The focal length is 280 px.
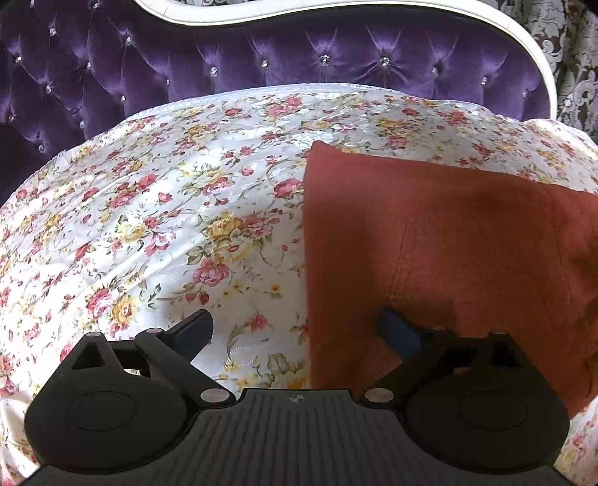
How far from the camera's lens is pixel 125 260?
18.8cm

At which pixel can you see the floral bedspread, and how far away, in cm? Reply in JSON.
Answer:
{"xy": [168, 224], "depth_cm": 20.9}

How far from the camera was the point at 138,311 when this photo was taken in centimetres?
16.2

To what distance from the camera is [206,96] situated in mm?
392

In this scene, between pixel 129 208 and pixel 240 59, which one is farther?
pixel 240 59

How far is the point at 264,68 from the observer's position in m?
0.386

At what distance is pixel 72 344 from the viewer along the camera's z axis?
146 millimetres

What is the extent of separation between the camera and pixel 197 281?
0.570ft

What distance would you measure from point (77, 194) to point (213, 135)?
0.624 feet

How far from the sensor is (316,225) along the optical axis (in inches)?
7.22

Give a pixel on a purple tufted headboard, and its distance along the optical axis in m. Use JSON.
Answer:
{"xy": [262, 60], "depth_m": 0.376}

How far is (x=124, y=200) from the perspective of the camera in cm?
24.1

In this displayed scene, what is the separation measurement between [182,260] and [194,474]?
165mm

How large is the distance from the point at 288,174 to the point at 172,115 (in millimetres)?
274

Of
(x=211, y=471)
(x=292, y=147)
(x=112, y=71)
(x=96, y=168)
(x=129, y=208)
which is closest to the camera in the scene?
(x=211, y=471)

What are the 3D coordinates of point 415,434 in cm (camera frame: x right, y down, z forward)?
(2.5, 4.0, 4.6)

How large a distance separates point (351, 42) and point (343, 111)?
0.148m

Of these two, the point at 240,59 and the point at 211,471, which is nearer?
the point at 211,471

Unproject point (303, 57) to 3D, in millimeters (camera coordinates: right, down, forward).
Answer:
(10, -305, 363)
